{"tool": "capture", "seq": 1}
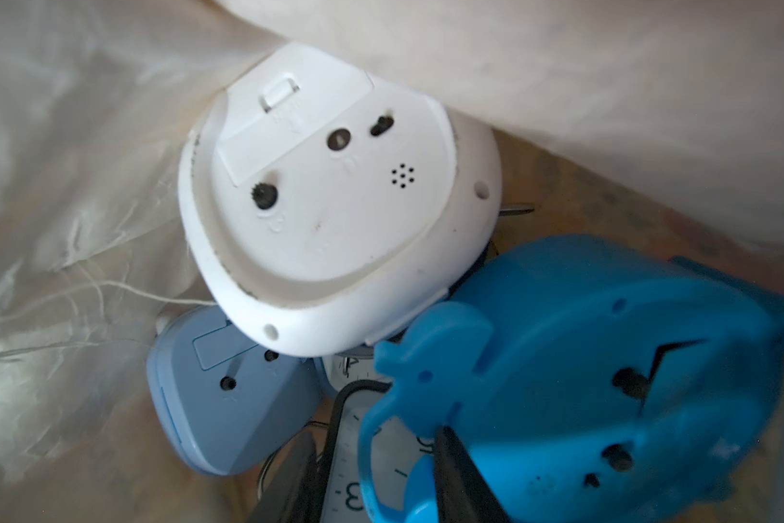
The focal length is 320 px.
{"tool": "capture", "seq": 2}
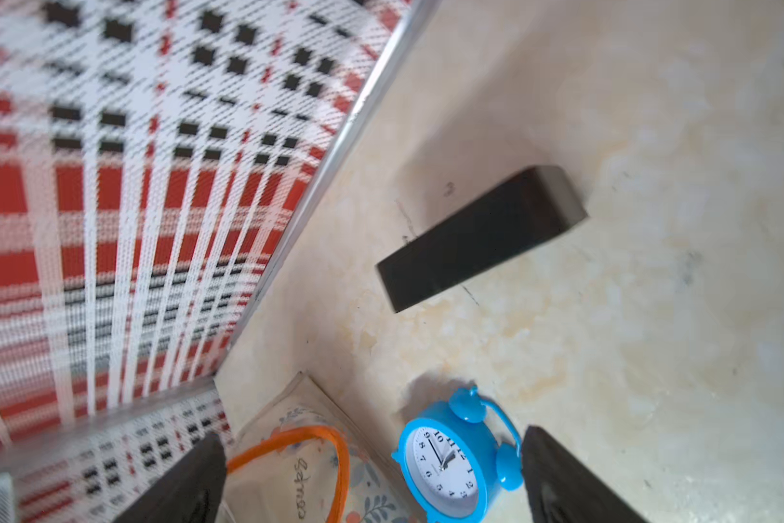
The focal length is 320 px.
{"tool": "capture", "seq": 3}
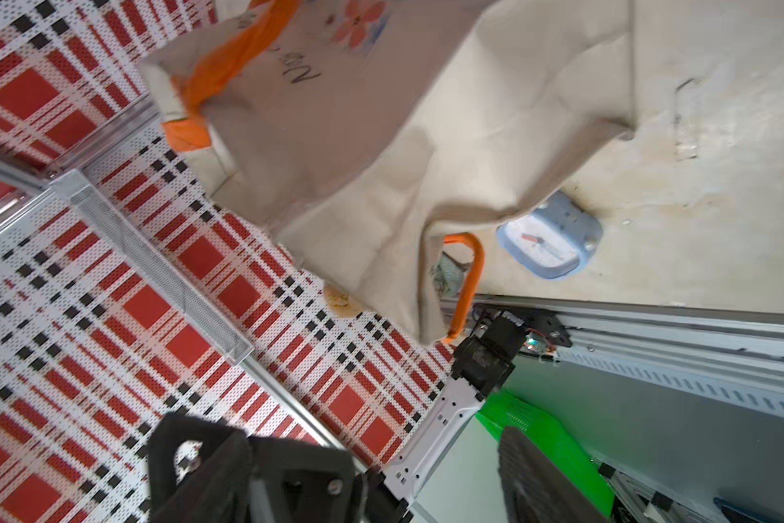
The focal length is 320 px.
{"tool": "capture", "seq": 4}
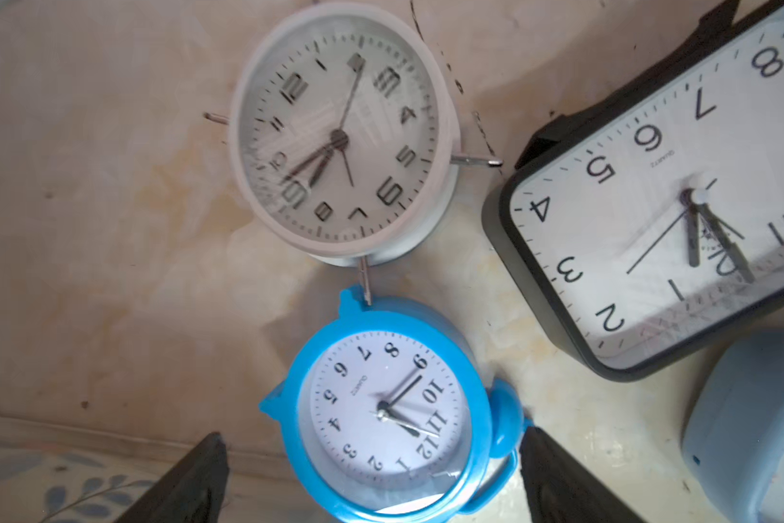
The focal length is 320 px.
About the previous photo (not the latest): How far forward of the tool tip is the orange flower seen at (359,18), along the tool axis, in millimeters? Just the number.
178
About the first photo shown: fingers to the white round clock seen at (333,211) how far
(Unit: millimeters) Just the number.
67
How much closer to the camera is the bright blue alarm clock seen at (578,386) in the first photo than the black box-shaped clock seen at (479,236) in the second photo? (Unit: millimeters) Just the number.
118
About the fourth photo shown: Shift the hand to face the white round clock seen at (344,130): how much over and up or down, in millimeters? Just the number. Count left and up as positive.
[13, 74]
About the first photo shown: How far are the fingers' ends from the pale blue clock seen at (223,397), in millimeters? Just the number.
113
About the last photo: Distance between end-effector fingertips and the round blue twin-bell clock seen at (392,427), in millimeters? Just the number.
80
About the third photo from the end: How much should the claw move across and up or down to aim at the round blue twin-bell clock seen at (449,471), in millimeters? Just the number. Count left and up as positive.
[-82, -236]
